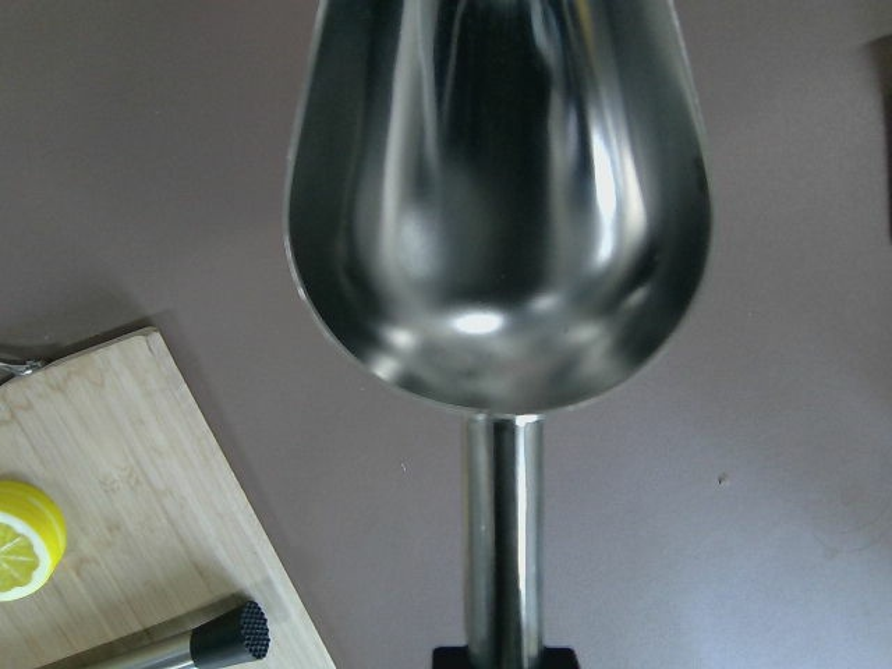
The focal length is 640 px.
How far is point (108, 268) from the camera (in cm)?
33.4
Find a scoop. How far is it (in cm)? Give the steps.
Pixel: (499, 202)
Edge pixels: (331, 334), (668, 334)
Apparent span = 668 - 331 = 337 px
Real span ≈ 7.0 cm
Distance from the camera = focal length * real span / apparent span = 640 * 7.0 / 337 = 13.3 cm
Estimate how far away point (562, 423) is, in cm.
37.5
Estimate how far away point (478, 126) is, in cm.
12.4
